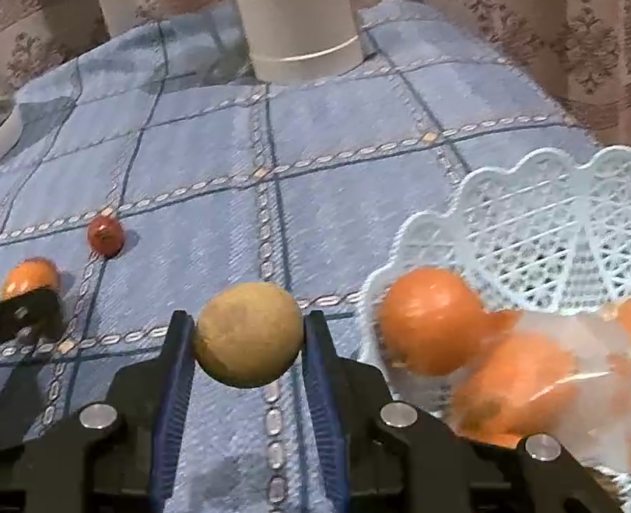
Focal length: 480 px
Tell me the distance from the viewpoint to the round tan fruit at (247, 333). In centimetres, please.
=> About 11.1 cm.
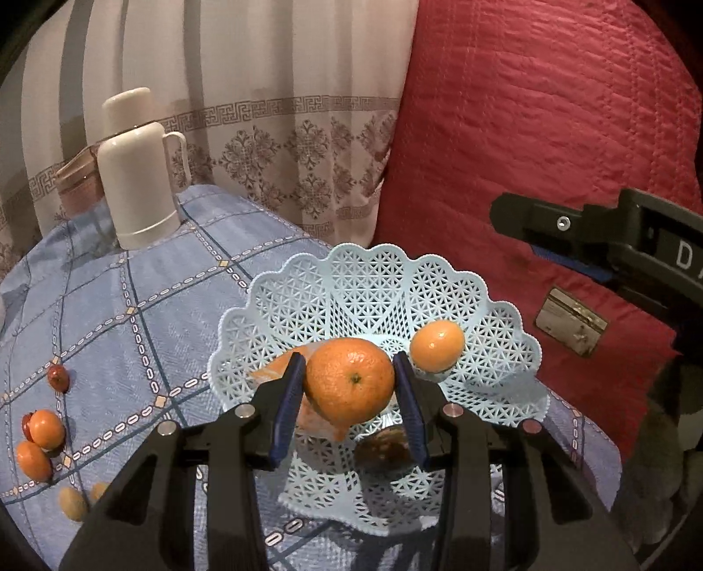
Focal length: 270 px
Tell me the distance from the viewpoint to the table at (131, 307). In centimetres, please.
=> About 22.8 cm.
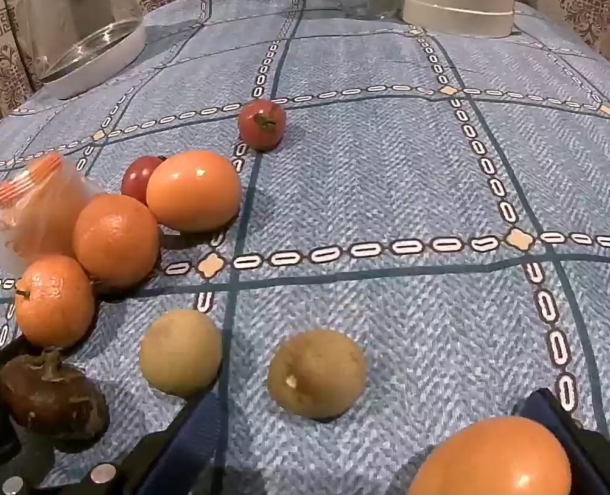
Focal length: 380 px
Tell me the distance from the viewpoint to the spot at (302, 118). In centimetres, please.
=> About 21.4 cm.
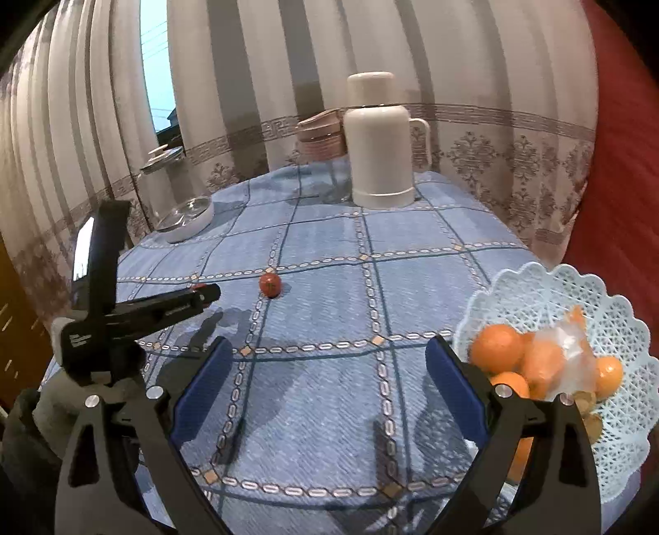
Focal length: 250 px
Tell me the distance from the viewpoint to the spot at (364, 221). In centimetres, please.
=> About 38.9 cm.
